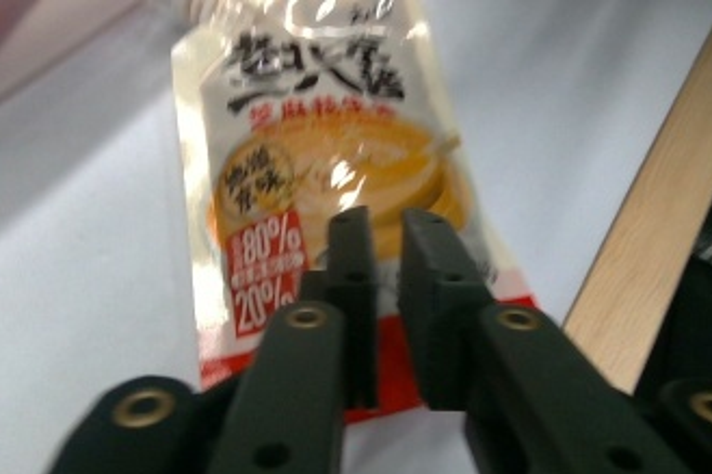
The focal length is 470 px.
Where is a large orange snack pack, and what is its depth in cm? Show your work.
Pixel: (319, 135)
Opposite edges: (189, 217), (473, 191)
Span in the image = sqrt((473 - 189)**2 + (217 - 191)**2) = 285 px
True span ~ 8.7 cm
Distance = focal length * true span / span in the image = 470 * 8.7 / 285 = 14.3 cm
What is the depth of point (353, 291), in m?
0.078
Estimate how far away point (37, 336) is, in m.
0.128
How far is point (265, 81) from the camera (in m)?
0.150
